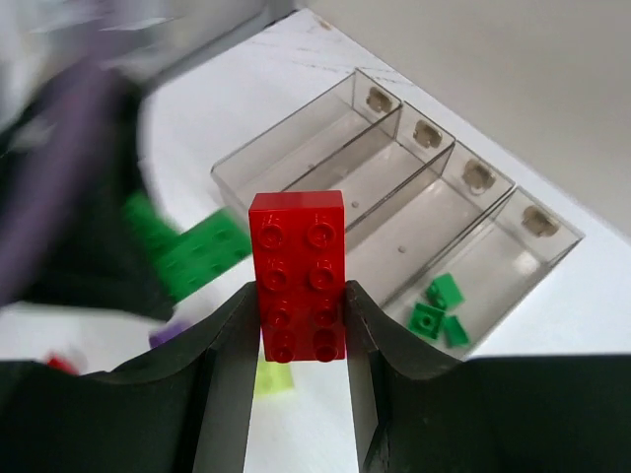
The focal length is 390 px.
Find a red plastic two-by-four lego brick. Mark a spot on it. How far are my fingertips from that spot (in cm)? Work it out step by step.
Where the fingertips would meet: pixel (303, 289), depth ~ 14.9 cm
Red plastic two-by-four lego brick: pixel (297, 255), depth ~ 13.9 cm
Ahead = object depth - fingertip depth = 13.9 - 14.9 = -1.0 cm
Right of the fingertips ~ -0.2 cm
Down from the fingertips ~ -1.3 cm
Total distance = sqrt(ahead**2 + right**2 + down**2) = sqrt((-1.0)**2 + (-0.2)**2 + (-1.3)**2) = 1.7 cm
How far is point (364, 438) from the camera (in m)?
0.090
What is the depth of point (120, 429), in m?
0.046
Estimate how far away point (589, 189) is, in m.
0.444
